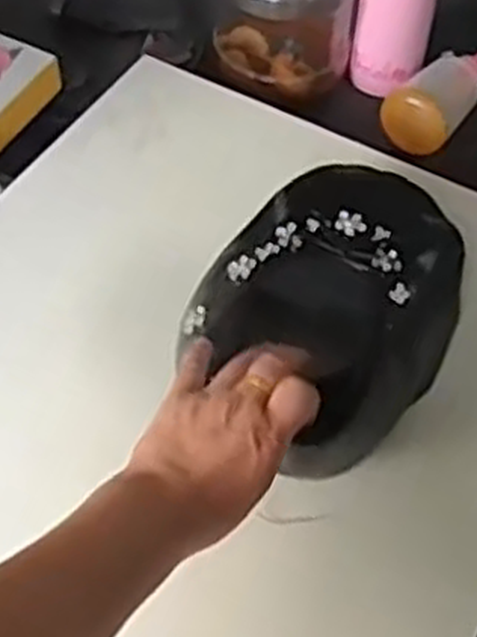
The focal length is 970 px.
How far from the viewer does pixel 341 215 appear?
679mm

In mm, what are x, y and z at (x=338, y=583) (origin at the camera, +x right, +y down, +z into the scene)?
(60, 158, 600)

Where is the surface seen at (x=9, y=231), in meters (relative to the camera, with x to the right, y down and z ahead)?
(-0.178, -0.068, 0.748)

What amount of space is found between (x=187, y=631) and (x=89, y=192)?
0.358 m

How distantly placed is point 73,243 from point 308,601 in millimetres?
326

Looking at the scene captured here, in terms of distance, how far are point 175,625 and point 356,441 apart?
0.153 m

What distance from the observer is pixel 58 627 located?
419 millimetres

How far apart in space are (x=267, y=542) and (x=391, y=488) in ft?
0.288

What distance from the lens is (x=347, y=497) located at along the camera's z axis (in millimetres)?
632

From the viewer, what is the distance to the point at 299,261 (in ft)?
2.162

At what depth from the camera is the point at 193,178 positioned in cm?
79.3

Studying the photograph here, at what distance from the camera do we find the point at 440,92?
0.881 meters

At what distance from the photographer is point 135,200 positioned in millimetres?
781

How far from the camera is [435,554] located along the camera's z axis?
603 mm

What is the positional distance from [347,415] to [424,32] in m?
0.446

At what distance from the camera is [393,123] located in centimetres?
86.1

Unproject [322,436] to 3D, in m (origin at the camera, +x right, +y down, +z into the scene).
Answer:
(0.049, 0.070, 0.585)

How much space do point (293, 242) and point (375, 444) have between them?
14.6cm
